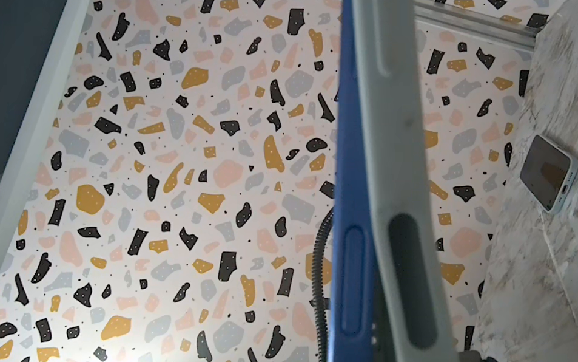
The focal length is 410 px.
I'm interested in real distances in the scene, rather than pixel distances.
range point (117, 155) to point (443, 58): 71.9 centimeters.
point (126, 45) depth: 96.7 centimeters.
camera range to point (521, 64): 79.9 centimeters.
3D dist point (557, 331) to point (571, 138): 24.0 centimeters.
the pale case at (400, 85) to point (260, 259) dist: 79.7 centimeters.
lens-to-point (260, 259) distance: 84.0 centimeters.
depth to the pale case at (400, 85): 6.3 centimeters.
